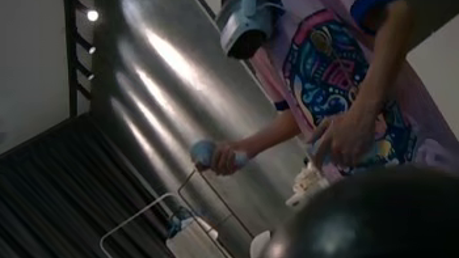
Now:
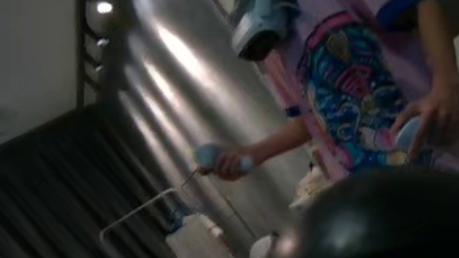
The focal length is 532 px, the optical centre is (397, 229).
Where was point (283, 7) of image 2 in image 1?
[268, 7]
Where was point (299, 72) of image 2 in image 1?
[286, 69]
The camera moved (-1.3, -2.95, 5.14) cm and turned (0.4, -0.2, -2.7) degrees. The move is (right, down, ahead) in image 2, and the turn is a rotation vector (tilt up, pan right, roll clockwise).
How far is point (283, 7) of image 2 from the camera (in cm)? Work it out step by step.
In image 1: (268, 7)
Lens distortion: small
Without the rotation = (268, 7) rotated by (-0.4, 0.2, 2.7) degrees = (281, 6)
Shift in x = 281 - 283 = -2 px, too small to triangulate
Estimated depth ≈ 98.4 cm
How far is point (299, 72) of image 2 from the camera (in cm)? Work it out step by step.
In image 1: (286, 69)
Lens distortion: small
Without the rotation = (286, 69) rotated by (-0.4, 0.2, 2.7) degrees = (296, 68)
Shift in y = 68 - 72 = -4 px, too small to triangulate
Estimated depth ≈ 103.5 cm
